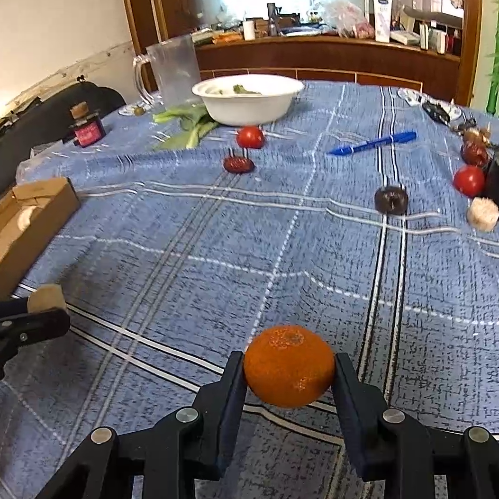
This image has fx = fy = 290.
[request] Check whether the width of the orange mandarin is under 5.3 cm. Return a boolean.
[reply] true
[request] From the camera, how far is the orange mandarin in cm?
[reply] Estimated at 10 cm.
